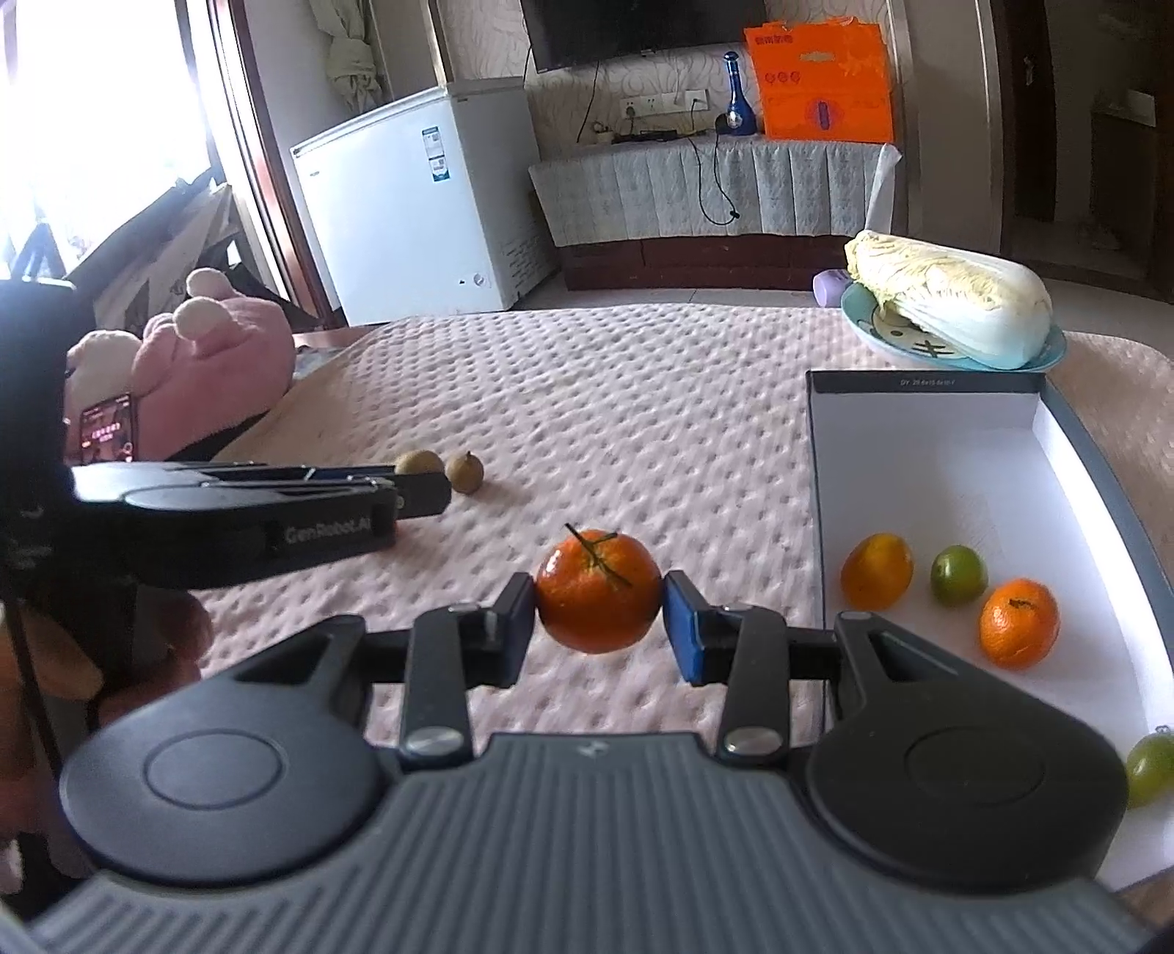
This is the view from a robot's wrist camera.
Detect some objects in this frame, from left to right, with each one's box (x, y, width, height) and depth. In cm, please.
- pink plush toy: [65, 269, 230, 191]; 45.5 cm
- white chest freezer: [292, 79, 263, 246]; 170.4 cm
- small brown fruit: [394, 450, 51, 25]; 23.9 cm
- small brown fruit: [445, 451, 39, 44]; 34.7 cm
- blue glass bottle: [722, 51, 36, 85]; 158.1 cm
- orange paper bag: [745, 17, 149, 126]; 119.6 cm
- blue plate: [842, 285, 225, 87]; 41.6 cm
- green citrus fruit: [930, 545, 58, 62]; 19.7 cm

